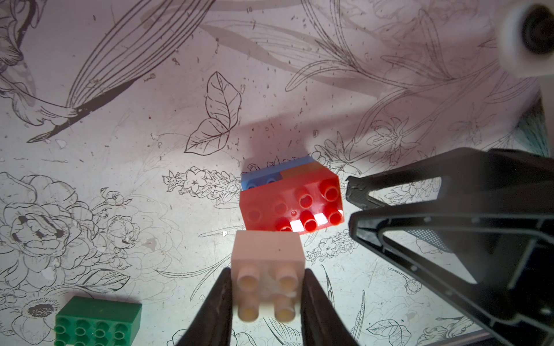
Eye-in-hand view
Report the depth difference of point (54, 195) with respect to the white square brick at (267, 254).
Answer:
About 8 cm further away.
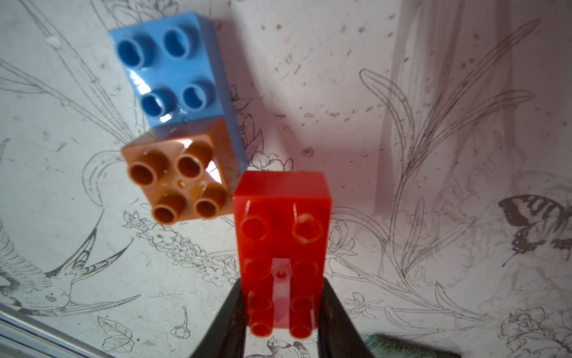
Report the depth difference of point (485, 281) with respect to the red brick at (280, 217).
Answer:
About 10 cm further away.
